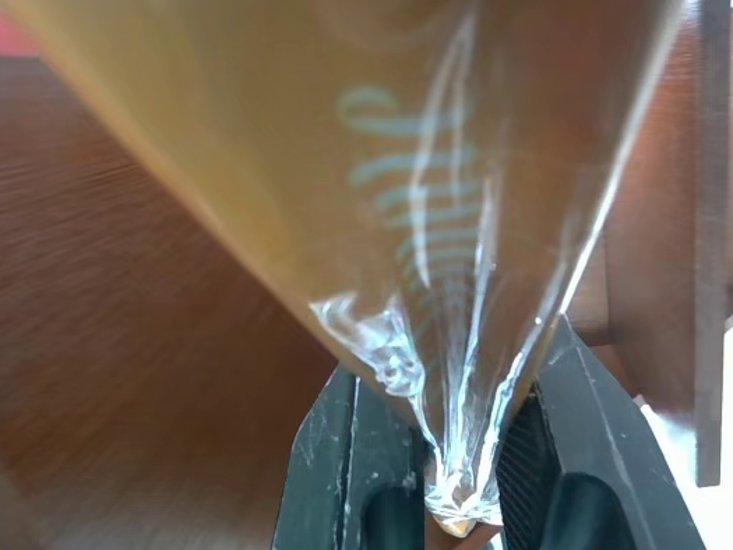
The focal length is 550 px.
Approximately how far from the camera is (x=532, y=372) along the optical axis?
68mm

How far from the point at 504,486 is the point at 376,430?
20mm

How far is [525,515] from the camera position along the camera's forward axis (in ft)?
0.214

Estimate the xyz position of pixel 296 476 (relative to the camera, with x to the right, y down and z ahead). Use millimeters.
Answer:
(-8, 23, 62)

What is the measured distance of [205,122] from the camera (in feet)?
0.202

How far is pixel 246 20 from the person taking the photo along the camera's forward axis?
0.183ft

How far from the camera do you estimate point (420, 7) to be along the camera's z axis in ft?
0.173

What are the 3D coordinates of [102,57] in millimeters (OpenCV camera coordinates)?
(-30, -24, 63)

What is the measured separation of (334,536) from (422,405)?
0.019 m

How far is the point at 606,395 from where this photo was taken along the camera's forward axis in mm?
65

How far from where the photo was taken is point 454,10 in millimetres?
53

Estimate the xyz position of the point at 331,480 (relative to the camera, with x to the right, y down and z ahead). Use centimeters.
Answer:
(-0.4, 2.3, 6.1)

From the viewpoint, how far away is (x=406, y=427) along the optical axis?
6.7 cm

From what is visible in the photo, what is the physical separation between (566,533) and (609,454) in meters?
0.011

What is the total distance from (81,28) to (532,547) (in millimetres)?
80

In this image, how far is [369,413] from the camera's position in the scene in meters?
0.066

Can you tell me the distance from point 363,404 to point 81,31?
54mm

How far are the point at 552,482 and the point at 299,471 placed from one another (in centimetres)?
2.8
